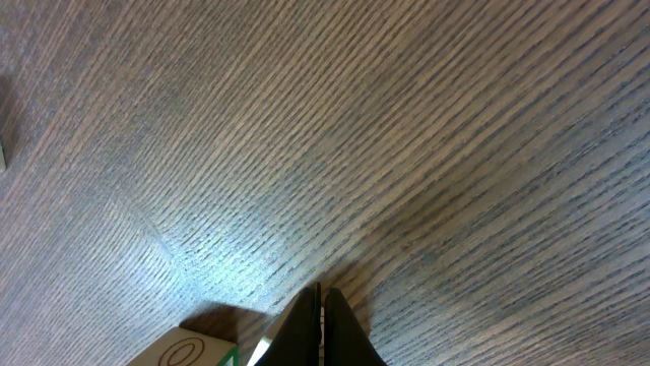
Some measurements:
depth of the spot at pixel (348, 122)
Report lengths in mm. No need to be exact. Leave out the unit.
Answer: 108
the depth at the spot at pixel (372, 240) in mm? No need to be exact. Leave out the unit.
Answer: 112
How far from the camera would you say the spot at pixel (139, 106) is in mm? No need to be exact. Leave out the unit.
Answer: 132
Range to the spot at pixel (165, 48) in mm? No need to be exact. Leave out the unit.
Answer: 125
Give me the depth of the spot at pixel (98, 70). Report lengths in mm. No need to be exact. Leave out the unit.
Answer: 136
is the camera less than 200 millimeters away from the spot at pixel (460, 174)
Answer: yes
